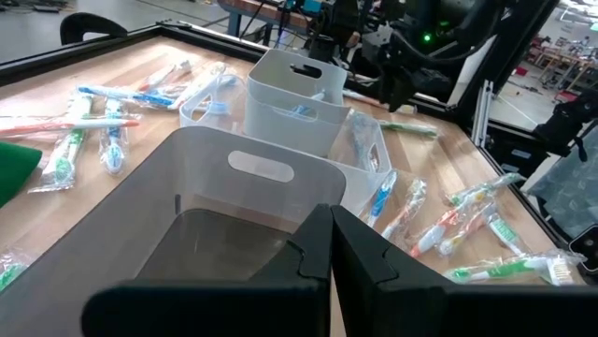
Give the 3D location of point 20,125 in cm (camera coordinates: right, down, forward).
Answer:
(-28.7, -4.6, 30.6)

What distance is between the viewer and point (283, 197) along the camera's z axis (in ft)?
0.976

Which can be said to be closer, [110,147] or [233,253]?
[233,253]

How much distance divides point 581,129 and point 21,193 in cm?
106.3

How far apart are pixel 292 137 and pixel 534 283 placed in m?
0.334

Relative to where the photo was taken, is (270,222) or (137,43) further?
(137,43)

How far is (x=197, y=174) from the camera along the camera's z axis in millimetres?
288

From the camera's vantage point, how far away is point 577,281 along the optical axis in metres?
0.349

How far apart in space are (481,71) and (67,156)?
31.58 inches

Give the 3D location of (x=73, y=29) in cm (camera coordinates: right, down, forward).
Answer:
(-41.5, -25.7, 54.5)

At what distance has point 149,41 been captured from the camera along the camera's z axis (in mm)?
680

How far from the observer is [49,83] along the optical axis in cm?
41.7

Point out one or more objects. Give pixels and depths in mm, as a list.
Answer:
- dark tub (215,202): 308 mm

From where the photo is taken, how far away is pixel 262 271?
62 mm

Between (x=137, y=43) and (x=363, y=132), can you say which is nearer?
(x=363, y=132)

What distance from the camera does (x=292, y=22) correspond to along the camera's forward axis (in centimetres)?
179.9

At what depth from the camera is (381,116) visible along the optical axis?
0.671 meters

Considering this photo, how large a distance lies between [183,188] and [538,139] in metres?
0.885
